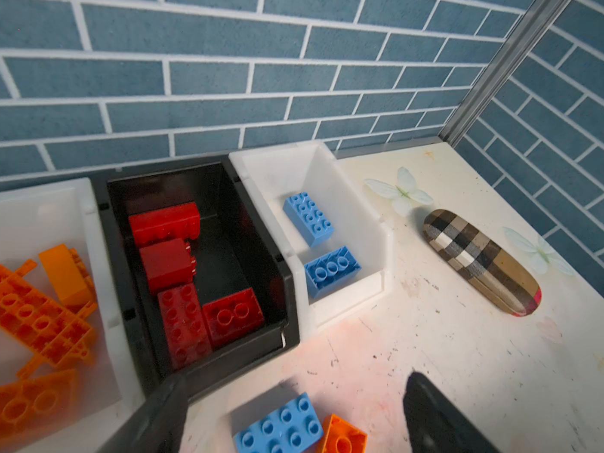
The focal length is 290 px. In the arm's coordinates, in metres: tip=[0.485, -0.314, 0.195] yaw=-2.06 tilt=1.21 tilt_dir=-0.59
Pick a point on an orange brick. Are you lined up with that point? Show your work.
Orange brick: at (340, 436)
Where the gripper would land if it went straight down: (237, 438)
Gap right in the picture ≈ 0.079 m
Gap up in the picture ≈ 0.002 m
Picture right, in the arm's axes = (cos(yaw), sin(yaw)) = (cos(-2.06), sin(-2.06)) = (-0.470, -0.883)
Picture up, in the arm's axes = (-sin(yaw), cos(yaw)) = (0.883, -0.470)
Move = gap right × picture right + gap up × picture up = 0.079 × (-0.470, -0.883) + 0.002 × (0.883, -0.470) = (-0.035, -0.071) m
New position = tip + move = (0.485, -0.314) + (-0.035, -0.071) = (0.450, -0.385) m
Distance to move = √((-0.035)² + (-0.071)²) = 0.079 m
Lined up (within 0.02 m)? 0.079 ≥ 0.02, so no
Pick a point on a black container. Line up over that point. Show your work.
Black container: at (236, 252)
Where the gripper would land if it went straight down: (237, 438)
Gap right in the picture ≈ -0.021 m
Gap up in the picture ≈ 0.153 m
Picture right, in the arm's axes = (cos(yaw), sin(yaw)) = (cos(-2.06), sin(-2.06)) = (-0.470, -0.883)
Picture up, in the arm's axes = (-sin(yaw), cos(yaw)) = (0.883, -0.470)
Move = gap right × picture right + gap up × picture up = -0.021 × (-0.470, -0.883) + 0.153 × (0.883, -0.470) = (0.145, -0.053) m
New position = tip + move = (0.485, -0.314) + (0.145, -0.053) = (0.630, -0.367) m
Distance to move = √(0.145² + (-0.053)²) = 0.154 m
Lined up to begin with (within 0.02 m)? 0.154 ≥ 0.02, so no
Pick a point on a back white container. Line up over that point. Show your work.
Back white container: at (279, 171)
Where the gripper would land if it went straight down: (237, 438)
Gap right in the picture ≈ 0.014 m
Gap up in the picture ≈ 0.241 m
Picture right, in the arm's axes = (cos(yaw), sin(yaw)) = (cos(-2.06), sin(-2.06)) = (-0.470, -0.883)
Picture up, in the arm's axes = (-sin(yaw), cos(yaw)) = (0.883, -0.470)
Move = gap right × picture right + gap up × picture up = 0.014 × (-0.470, -0.883) + 0.241 × (0.883, -0.470) = (0.206, -0.126) m
New position = tip + move = (0.485, -0.314) + (0.206, -0.126) = (0.691, -0.440) m
Distance to move = √(0.206² + (-0.126)²) = 0.241 m
Lined up to begin with (within 0.02 m)? 0.241 ≥ 0.02, so no
